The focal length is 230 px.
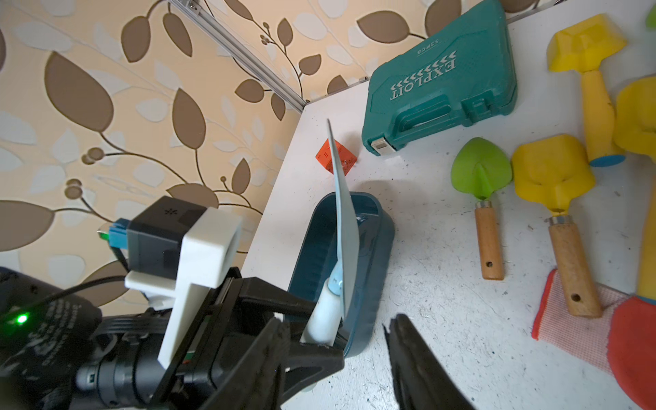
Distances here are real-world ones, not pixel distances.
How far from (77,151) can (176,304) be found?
61.5 cm

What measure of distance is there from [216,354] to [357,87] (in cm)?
62.8

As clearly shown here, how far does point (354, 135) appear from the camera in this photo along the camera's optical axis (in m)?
0.548

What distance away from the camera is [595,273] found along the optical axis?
0.727 feet

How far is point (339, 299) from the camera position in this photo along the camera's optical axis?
15.0 centimetres

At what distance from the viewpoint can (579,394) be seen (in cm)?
20.2

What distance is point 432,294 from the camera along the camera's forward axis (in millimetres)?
311

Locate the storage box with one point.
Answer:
(372, 248)

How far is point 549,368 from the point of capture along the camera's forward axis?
8.61 inches

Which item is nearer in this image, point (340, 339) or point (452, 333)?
point (340, 339)

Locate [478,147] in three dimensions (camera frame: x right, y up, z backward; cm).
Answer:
(20.4, 6.9, -32.2)

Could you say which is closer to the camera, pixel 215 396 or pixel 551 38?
pixel 215 396

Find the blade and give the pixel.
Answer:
(345, 220)

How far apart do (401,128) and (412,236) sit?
18.1 centimetres

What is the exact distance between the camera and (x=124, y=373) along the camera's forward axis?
0.149 m

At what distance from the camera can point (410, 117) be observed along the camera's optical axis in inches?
15.83

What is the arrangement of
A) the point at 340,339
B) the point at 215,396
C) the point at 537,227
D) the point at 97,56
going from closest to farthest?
the point at 215,396 → the point at 340,339 → the point at 537,227 → the point at 97,56

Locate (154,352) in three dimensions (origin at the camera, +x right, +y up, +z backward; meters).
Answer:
(-0.117, -0.093, -0.150)

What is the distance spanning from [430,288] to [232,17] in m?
0.769
